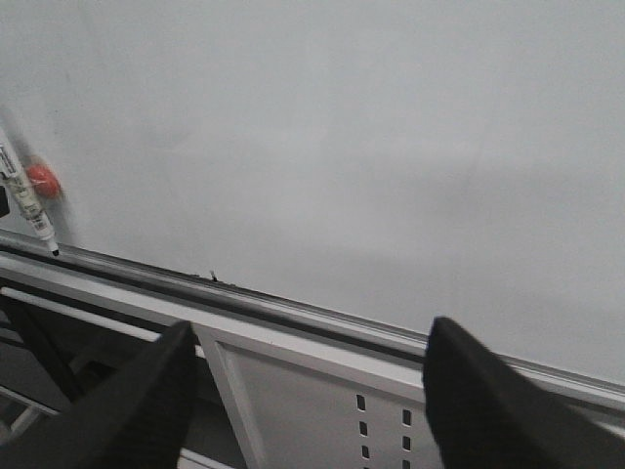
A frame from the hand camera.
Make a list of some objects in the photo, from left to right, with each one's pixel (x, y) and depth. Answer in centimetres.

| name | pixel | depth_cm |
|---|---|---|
| white marker pen | [15, 176] | 35.2 |
| red ball | [45, 183] | 36.5 |

